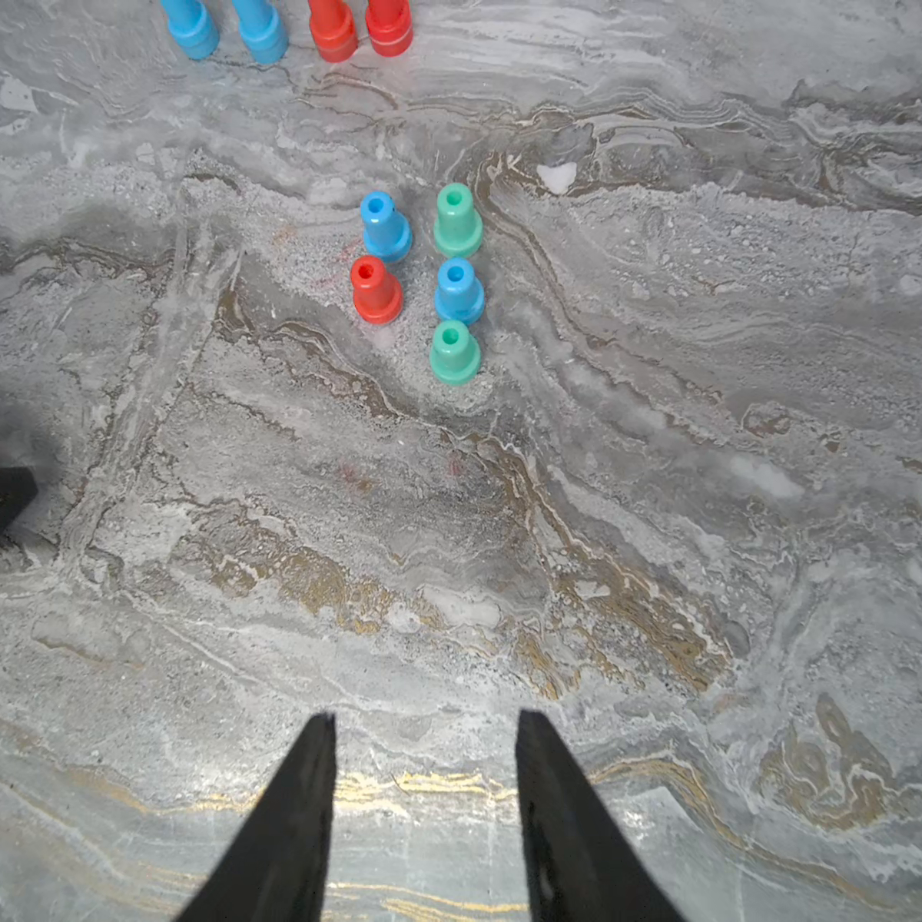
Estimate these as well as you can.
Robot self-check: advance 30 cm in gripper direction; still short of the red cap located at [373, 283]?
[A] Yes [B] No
[B] No
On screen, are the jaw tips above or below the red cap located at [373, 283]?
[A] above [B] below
[B] below
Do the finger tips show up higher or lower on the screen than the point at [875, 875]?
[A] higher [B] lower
[A] higher
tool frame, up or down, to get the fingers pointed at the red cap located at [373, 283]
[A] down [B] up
[B] up
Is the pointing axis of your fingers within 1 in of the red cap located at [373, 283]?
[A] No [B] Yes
[A] No
